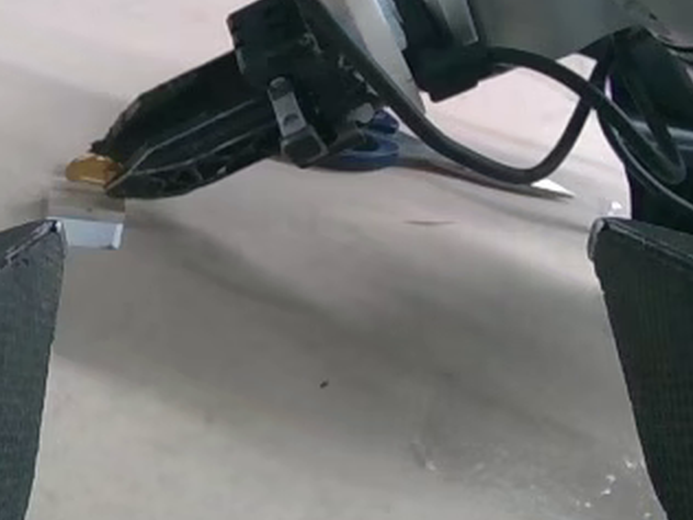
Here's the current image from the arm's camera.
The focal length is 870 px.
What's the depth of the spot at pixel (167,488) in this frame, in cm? 25.1 cm
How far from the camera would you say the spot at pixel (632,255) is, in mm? 99 mm
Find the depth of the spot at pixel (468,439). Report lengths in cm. 30.6 cm
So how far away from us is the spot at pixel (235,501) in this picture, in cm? 25.6 cm
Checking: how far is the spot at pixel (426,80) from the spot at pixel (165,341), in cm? 12.7 cm
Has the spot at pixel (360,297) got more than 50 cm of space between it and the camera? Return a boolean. False
